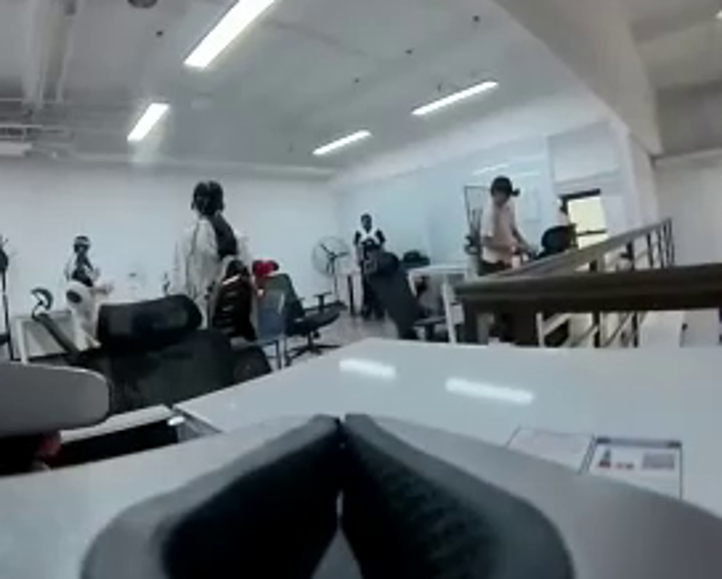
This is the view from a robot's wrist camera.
What is the range offset of pixel 197,139 behind pixel 473,41? Report lengths in m. Round it. Number only.
Answer:
1.2
What is the range offset of pixel 49,168 behind pixel 205,359? Report lengths in m. Round it. Number only.
Answer:
2.9
What is the range offset of pixel 298,144 behind pixel 468,41? Report lengths in m. Round it. Number only.
Answer:
1.8
Tell me the distance from the camera to pixel 94,14. Report lengths in m. Round it. Number only.
Answer:
2.6
Now find how far pixel 197,139 is from pixel 94,14. Report lengths in m. Round it. Number only.
Answer:
2.6
Using depth, how far is pixel 298,144 from pixel 468,41? Report lengths in m. Round it. Number only.
Answer:
2.9
